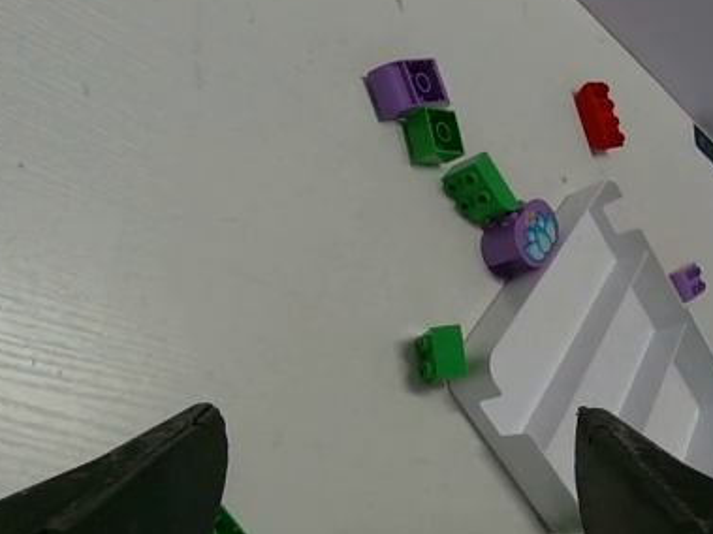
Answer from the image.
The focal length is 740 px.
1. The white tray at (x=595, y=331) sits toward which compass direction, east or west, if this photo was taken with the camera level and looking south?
west
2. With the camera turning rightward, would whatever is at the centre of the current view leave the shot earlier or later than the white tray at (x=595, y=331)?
earlier
